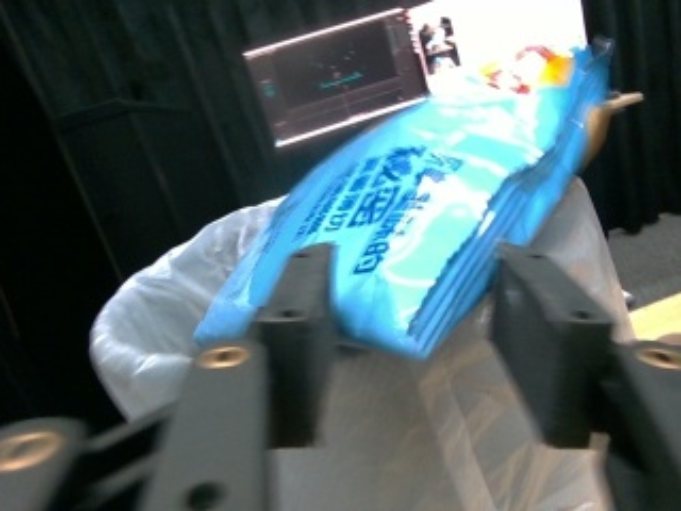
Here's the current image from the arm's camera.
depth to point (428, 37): 1.8 m.
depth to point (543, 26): 1.8 m.
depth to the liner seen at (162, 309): 0.3 m.
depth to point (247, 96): 1.9 m.
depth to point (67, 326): 1.2 m.
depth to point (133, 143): 1.3 m.
